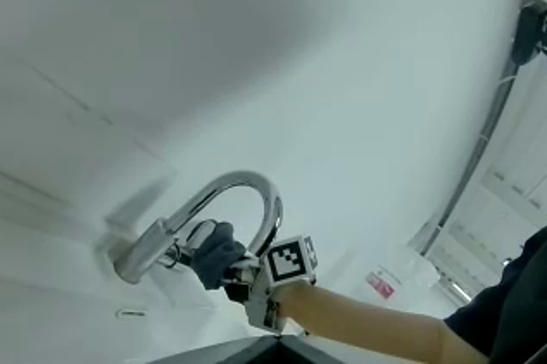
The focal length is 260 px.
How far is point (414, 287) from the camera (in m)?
1.065
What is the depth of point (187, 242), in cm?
45.1
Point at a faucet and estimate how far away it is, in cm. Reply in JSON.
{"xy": [242, 178], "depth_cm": 35.8}
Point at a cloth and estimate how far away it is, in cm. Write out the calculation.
Location: (214, 251)
Edges: (199, 278), (233, 239)
Span in pixels = √((233 - 199)² + (278 - 239)²) = 52 px
True span ≈ 8.9 cm
Depth = focal length × true span / span in pixels = 260 × 8.9 / 52 = 44.5 cm
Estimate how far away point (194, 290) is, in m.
0.513
